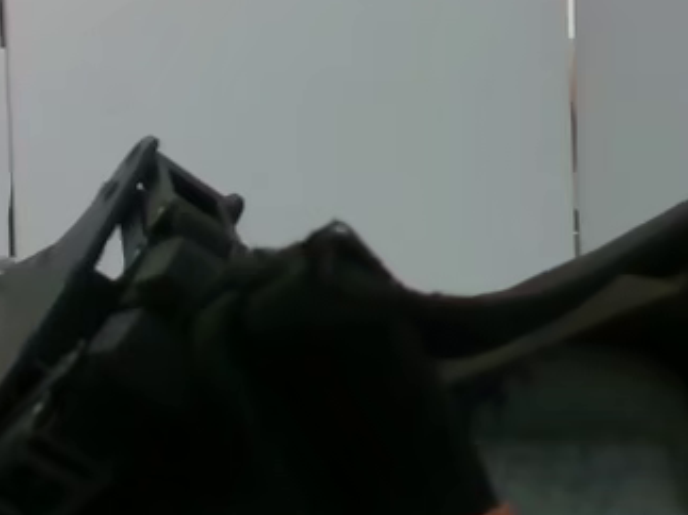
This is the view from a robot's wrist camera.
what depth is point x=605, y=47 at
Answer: 895 mm
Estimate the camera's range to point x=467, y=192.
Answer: 919 mm
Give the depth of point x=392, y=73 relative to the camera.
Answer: 892 mm
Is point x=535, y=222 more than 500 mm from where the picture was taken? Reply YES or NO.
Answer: YES
